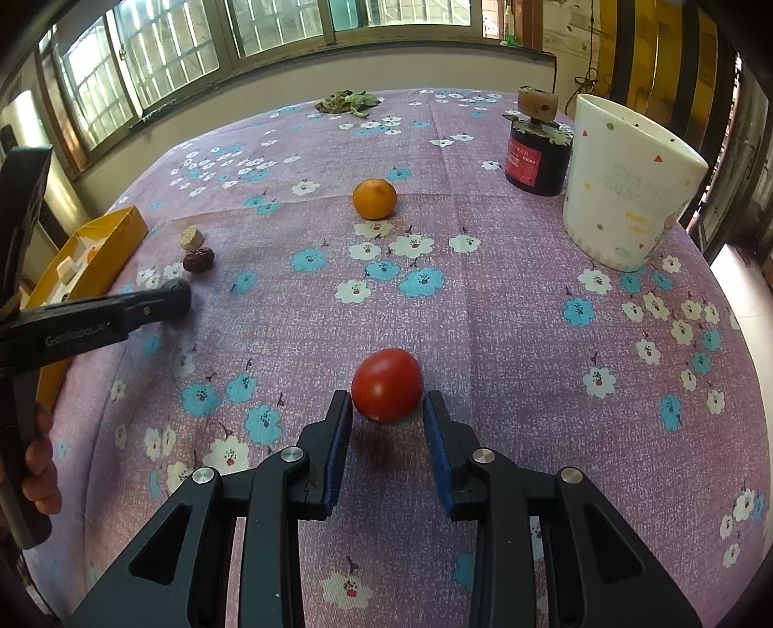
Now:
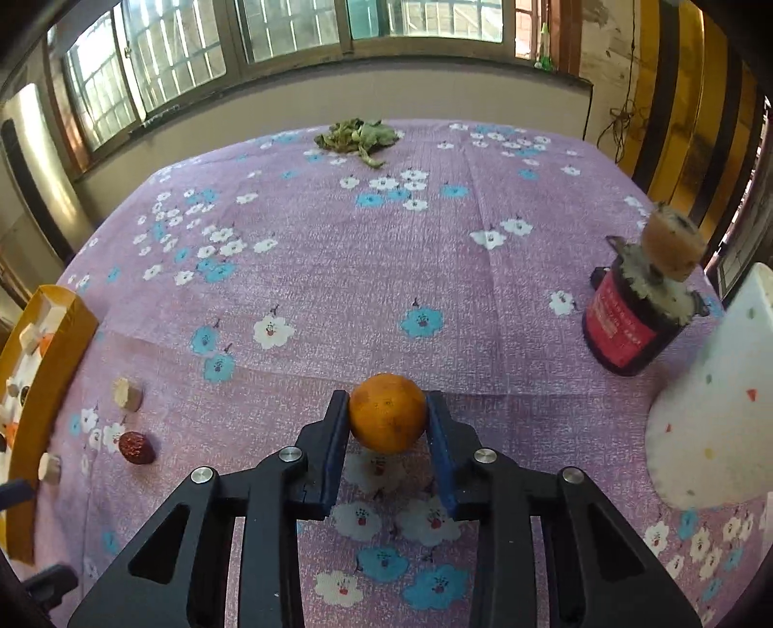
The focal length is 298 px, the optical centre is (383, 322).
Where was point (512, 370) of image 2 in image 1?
[456, 188]
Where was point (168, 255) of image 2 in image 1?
[210, 181]
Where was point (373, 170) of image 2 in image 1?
[362, 119]
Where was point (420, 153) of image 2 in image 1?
[396, 108]
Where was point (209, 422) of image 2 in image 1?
[262, 232]
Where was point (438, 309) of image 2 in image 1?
[408, 169]
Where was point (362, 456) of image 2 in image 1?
[366, 224]
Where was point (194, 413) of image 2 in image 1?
[250, 232]
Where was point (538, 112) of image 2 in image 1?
[506, 85]
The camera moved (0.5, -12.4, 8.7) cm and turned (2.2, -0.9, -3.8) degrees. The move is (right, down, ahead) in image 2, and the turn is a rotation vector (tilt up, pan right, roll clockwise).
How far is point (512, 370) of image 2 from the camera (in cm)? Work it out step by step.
Match in image 1: (456, 188)
Lens distortion: too large to triangulate
Depth ≈ 14.2 cm
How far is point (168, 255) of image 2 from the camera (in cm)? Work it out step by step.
Match in image 1: (210, 181)
Lens distortion: too large to triangulate
Depth ≈ 23.8 cm
